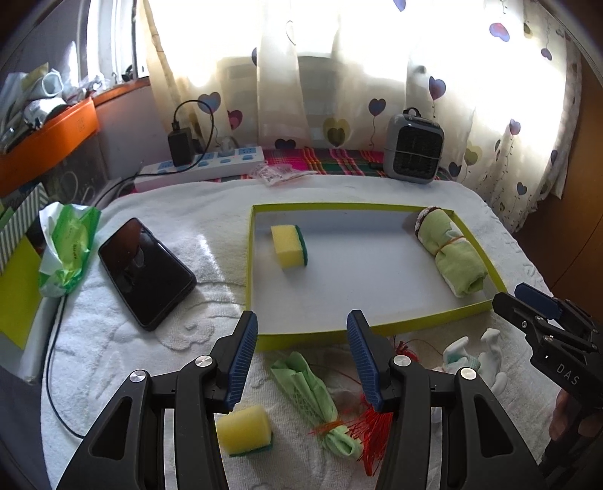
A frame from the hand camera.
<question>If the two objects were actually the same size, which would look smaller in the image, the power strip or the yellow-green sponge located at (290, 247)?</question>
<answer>the power strip</answer>
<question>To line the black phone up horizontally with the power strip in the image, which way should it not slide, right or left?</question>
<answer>left</answer>
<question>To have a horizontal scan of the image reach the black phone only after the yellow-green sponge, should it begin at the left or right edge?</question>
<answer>right</answer>
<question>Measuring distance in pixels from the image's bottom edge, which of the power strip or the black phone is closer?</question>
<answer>the black phone</answer>
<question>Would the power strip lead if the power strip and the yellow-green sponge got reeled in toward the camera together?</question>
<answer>no</answer>
